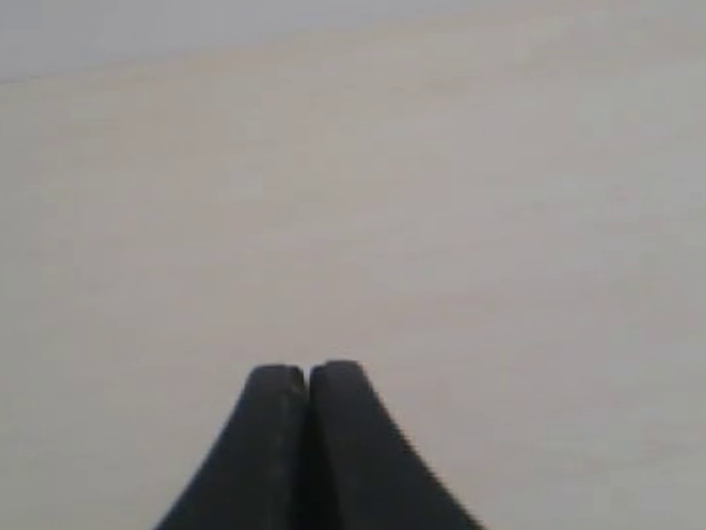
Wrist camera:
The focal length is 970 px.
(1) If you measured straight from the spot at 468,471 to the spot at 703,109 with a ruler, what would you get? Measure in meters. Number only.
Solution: 0.322
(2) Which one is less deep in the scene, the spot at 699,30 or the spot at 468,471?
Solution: spot at 468,471
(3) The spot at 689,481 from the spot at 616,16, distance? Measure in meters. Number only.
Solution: 0.443
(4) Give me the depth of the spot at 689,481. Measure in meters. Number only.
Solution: 0.365
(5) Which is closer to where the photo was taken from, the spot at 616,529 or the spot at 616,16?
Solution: spot at 616,529
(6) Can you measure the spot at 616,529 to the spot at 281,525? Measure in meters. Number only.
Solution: 0.291
